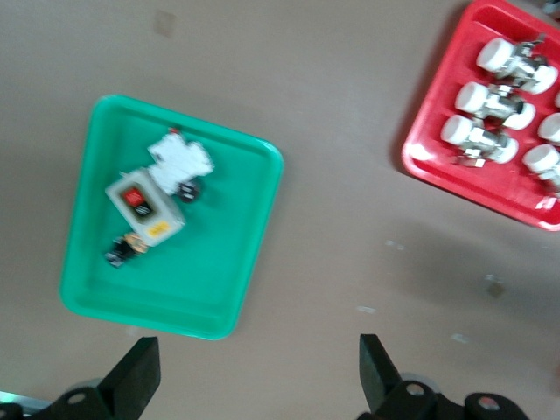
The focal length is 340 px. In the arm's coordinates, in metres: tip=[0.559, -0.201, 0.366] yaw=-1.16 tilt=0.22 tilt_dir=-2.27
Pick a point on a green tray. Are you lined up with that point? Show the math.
Green tray: pixel (219, 262)
Where the gripper would land: (252, 188)
Offset right in the image ≈ -0.058 m
Offset up in the image ≈ -0.120 m
Image right, in the arm's axes = (cos(yaw), sin(yaw)) = (cos(-1.16), sin(-1.16)) = (0.399, -0.917)
Image up, in the arm's axes = (-sin(yaw), cos(yaw)) = (0.917, 0.399)
Move = offset right × image right + offset up × image up = -0.058 × (0.399, -0.917) + (-0.120) × (0.917, 0.399) = (-0.133, 0.005) m
Goal = tip + move = (0.559, -0.201) + (-0.133, 0.005) = (0.426, -0.196) m
Length of the move = √((-0.133)² + 0.005²) = 0.133 m
Lined up (within 0.02 m)? 0.133 ≥ 0.02, so no
